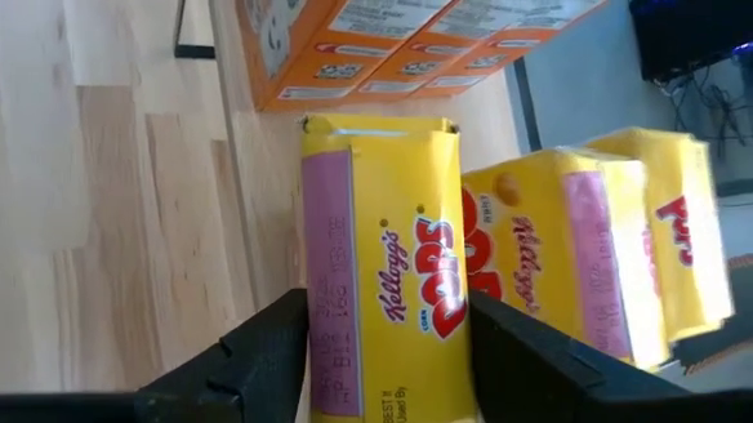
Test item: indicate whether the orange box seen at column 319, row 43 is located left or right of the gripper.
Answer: Left, I think.
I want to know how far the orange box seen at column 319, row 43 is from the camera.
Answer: The camera is 0.149 m from the orange box seen at column 319, row 43.
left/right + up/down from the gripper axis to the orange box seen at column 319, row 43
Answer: In the tool frame, pointing the fingers straight at the orange box seen at column 319, row 43 calls for a shift of 0.021 m to the left and 0.067 m up.
